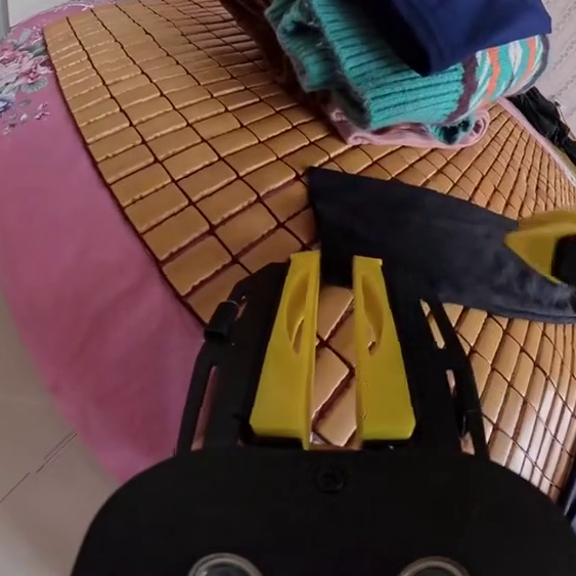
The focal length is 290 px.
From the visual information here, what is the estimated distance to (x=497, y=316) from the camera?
217 mm

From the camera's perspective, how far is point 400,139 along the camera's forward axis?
0.877 feet

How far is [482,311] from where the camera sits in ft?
0.704

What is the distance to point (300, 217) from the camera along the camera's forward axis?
0.204m

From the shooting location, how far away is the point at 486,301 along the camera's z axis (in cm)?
21.1

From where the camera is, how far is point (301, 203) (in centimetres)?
20.9
